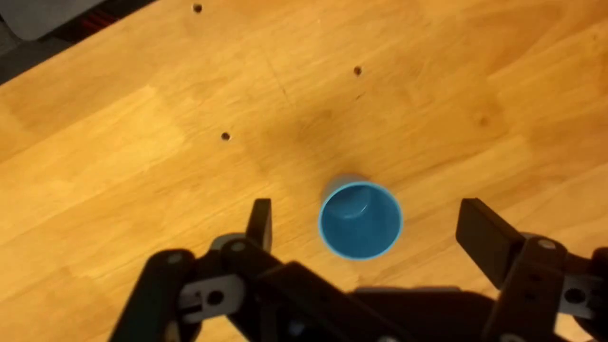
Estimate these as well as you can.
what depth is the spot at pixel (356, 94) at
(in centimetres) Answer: 36.9 centimetres
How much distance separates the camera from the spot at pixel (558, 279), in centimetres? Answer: 9.2 centimetres
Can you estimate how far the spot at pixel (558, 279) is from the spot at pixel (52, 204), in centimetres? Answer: 46.0 centimetres
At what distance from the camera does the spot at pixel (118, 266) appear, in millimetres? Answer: 409 millimetres
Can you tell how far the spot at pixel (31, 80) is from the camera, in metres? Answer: 0.361 metres
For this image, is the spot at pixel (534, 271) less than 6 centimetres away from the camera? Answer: Nope
